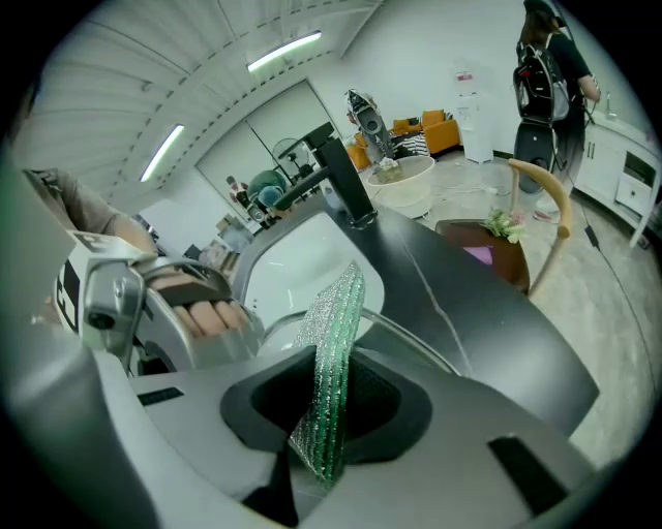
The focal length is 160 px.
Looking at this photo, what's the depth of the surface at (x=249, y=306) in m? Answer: The depth is 0.380 meters.
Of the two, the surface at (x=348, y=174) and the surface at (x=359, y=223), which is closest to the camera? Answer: The surface at (x=348, y=174).
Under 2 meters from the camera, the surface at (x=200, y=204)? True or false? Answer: false
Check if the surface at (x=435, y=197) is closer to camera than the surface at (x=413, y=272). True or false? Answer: false
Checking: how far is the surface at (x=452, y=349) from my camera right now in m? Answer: The camera is 0.105 meters from the surface at (x=452, y=349).
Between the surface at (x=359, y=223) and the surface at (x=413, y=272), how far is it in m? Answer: Close to 0.157 meters.
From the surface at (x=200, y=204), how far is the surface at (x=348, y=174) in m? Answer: Approximately 4.926 meters.
